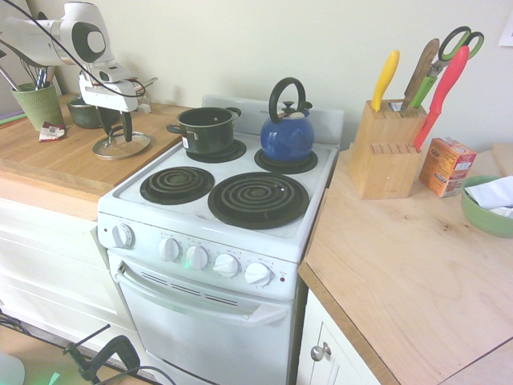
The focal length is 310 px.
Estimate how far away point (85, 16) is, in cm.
71.6
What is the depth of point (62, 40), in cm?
67.1
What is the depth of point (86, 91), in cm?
87.9
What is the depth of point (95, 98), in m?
0.870
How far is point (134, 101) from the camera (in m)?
0.829
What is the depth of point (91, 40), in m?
0.704
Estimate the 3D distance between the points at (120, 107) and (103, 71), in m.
0.093
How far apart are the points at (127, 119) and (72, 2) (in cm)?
28.6
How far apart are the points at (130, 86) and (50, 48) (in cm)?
18.5
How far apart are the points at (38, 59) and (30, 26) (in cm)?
6.6
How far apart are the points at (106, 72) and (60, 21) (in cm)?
13.5
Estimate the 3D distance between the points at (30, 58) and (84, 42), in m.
0.135
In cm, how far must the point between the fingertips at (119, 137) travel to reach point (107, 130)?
4.5
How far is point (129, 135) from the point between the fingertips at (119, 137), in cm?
5.0
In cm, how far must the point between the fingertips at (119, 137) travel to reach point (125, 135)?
5.2
